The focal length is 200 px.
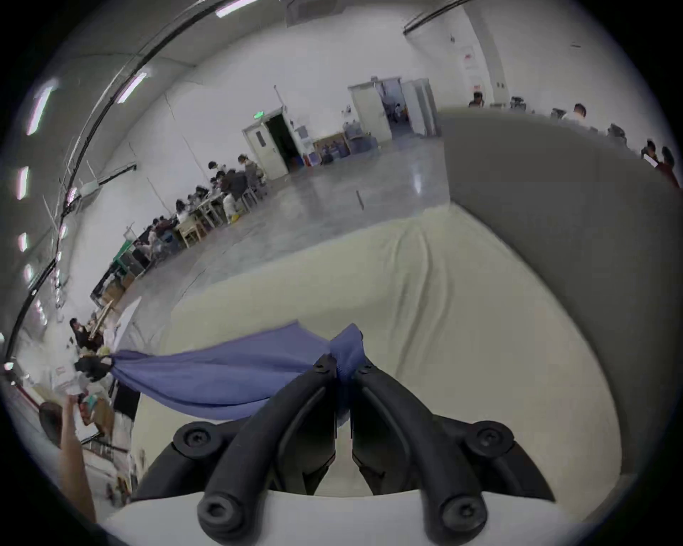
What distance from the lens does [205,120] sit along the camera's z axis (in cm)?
421.0

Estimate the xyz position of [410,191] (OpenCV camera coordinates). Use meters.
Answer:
(0.859, -1.018, 2.290)

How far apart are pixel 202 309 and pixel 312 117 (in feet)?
20.63

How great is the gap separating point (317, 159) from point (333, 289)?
6036mm

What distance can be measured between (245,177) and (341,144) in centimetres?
291.1

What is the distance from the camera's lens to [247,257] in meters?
2.41

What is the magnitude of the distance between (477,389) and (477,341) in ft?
0.42

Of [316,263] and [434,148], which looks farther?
[434,148]

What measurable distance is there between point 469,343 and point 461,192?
707mm

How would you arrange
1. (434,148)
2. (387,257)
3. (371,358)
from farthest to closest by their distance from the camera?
1. (434,148)
2. (387,257)
3. (371,358)

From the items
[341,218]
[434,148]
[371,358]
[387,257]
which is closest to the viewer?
[371,358]

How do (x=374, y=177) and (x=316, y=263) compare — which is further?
(x=374, y=177)

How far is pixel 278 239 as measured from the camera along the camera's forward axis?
2.46 metres

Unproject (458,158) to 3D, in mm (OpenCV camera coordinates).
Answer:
(503, -497, 685)

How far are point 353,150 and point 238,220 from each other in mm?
3645

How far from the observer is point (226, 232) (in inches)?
147.12

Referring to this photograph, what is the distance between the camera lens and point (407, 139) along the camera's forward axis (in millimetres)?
5106

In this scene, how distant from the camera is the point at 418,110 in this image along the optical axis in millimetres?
4258

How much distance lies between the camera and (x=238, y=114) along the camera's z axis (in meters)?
4.41

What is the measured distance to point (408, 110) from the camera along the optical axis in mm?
4679

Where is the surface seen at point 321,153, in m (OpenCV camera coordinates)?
(-0.578, -3.498, 5.241)

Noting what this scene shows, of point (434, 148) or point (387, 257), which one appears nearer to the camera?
point (387, 257)

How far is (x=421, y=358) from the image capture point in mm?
460
